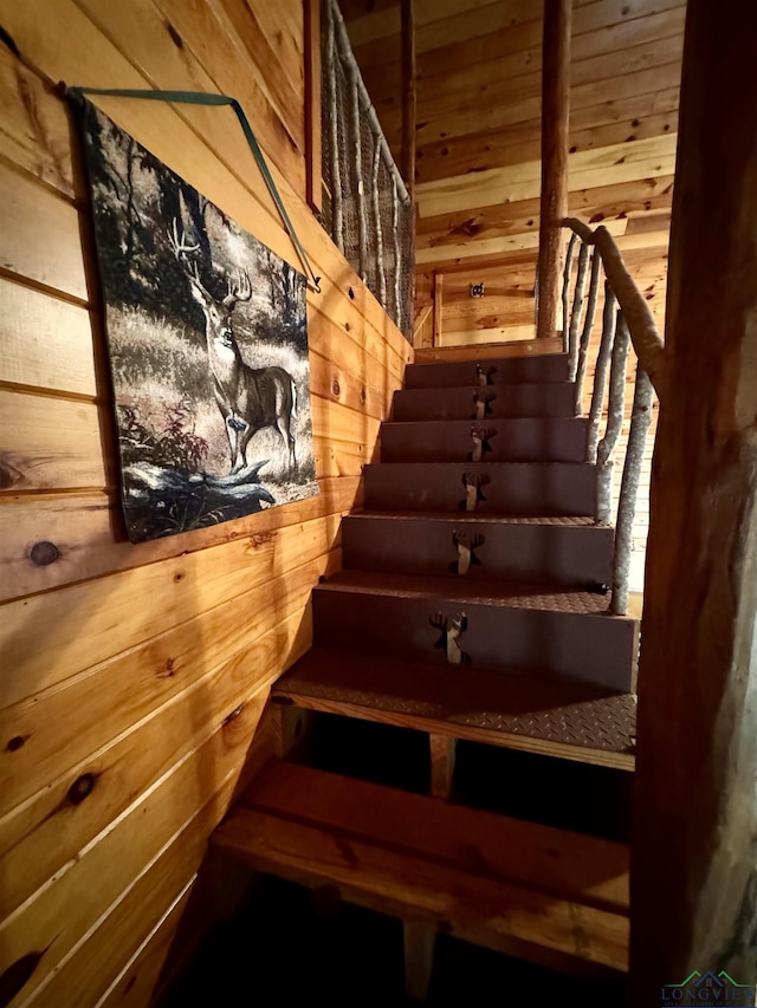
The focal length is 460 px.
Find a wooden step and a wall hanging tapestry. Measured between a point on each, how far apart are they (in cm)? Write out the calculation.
Wooden step: pixel (437, 864), depth ≈ 101.4 cm
Wall hanging tapestry: pixel (196, 345), depth ≈ 95.5 cm
Gap in the image plane ≈ 123.7 cm
Depth gap = 101.4 - 95.5 = 5.9 cm
Distance = sqrt(gap in the image plane^2 + depth gap^2) = sqrt(123.7^2 + 5.9^2) = 123.8 cm
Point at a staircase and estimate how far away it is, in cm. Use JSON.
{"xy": [467, 671], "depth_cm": 137.0}
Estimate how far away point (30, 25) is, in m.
0.693
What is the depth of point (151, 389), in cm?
85.9
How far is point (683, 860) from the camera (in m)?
0.730
